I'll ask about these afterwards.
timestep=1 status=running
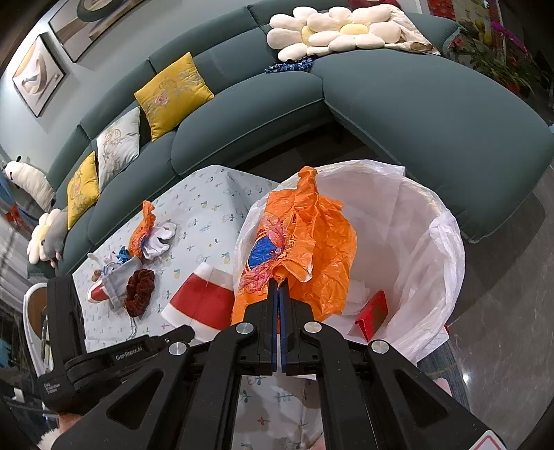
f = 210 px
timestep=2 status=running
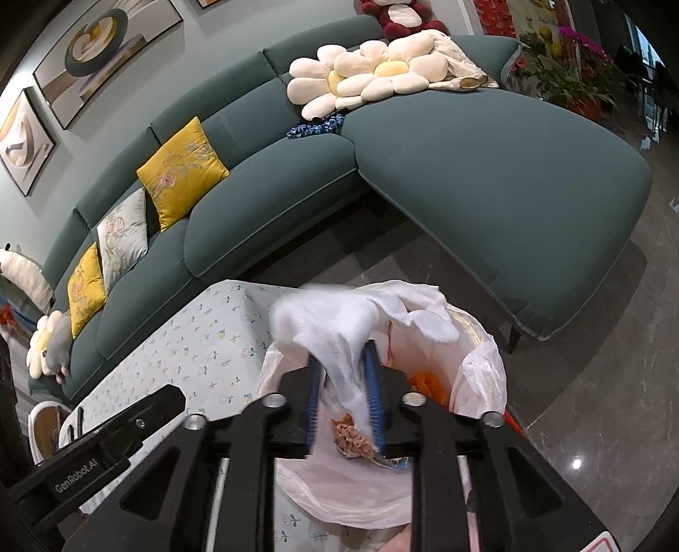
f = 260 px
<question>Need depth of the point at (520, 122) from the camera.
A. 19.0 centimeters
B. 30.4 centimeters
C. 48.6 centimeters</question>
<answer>C.</answer>
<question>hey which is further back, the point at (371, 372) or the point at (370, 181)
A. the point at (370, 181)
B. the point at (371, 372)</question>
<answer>A.</answer>
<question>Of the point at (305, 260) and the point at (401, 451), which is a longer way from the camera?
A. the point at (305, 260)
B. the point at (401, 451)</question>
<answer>A.</answer>
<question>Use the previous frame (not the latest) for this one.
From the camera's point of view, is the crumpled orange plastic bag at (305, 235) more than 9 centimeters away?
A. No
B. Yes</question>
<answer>B.</answer>
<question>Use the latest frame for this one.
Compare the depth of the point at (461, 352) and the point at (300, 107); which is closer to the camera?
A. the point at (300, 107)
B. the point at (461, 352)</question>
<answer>B.</answer>
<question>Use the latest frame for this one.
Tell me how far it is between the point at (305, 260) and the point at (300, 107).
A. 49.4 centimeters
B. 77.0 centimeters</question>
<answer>B.</answer>
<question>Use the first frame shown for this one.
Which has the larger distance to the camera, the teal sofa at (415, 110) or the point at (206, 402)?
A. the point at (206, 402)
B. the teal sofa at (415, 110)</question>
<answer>B.</answer>
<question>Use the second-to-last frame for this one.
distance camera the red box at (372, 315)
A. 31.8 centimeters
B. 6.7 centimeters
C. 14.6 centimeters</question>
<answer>A.</answer>
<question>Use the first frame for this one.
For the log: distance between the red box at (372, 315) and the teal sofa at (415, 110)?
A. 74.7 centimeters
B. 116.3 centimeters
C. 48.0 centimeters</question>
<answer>C.</answer>
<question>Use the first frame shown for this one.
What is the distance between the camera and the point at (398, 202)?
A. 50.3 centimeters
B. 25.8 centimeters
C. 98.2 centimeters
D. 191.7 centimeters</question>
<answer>B.</answer>
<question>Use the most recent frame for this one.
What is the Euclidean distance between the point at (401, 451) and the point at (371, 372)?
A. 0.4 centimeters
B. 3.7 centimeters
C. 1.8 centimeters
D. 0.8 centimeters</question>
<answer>B.</answer>
